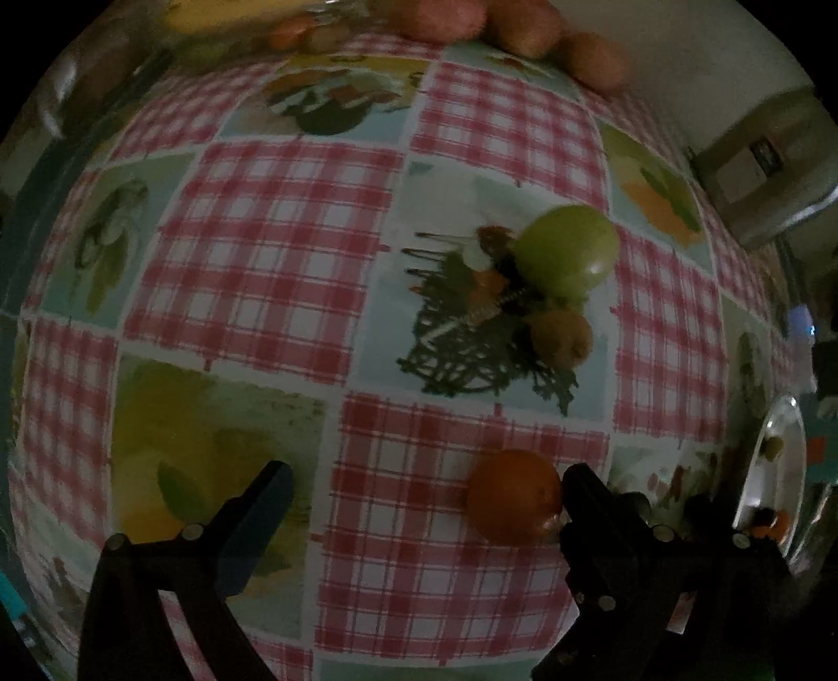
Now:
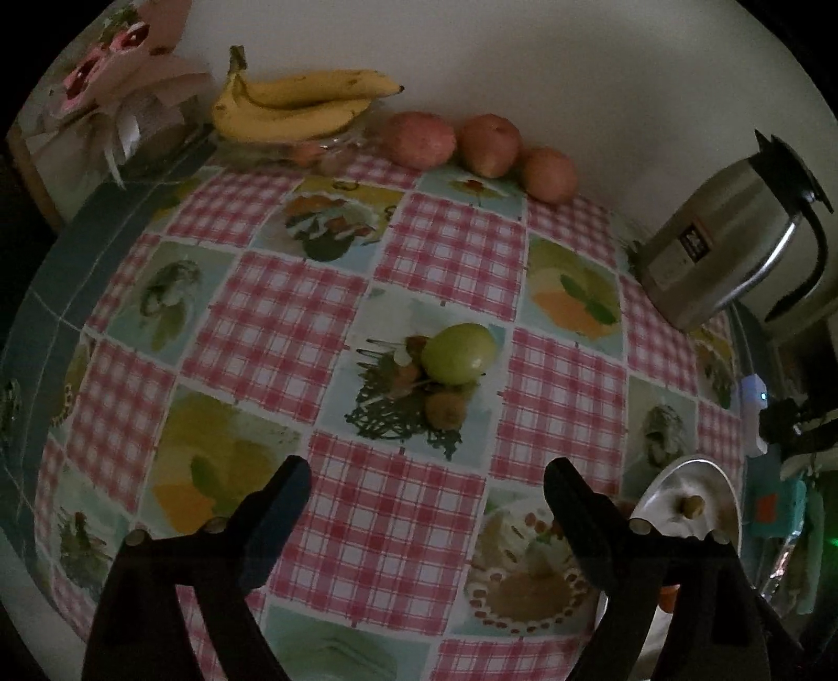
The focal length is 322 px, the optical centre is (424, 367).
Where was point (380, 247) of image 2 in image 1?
[412, 114]
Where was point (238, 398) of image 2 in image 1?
[209, 359]
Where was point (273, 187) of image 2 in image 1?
[247, 73]
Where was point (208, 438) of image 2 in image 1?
[174, 433]
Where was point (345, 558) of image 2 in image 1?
[424, 587]
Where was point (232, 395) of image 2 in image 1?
[199, 355]
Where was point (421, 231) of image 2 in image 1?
[466, 98]
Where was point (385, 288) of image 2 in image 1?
[431, 163]
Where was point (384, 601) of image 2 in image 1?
[482, 629]
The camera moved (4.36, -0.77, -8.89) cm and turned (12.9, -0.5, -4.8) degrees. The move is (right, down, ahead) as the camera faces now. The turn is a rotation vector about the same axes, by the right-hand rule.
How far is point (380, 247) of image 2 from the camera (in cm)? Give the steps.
Match in image 1: (412, 114)
Lens distortion: too large to triangulate
Depth ≈ 26.4 cm
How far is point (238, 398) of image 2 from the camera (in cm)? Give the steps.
Match in image 1: (209, 359)
Lens distortion: too large to triangulate
Depth ≈ 20.3 cm
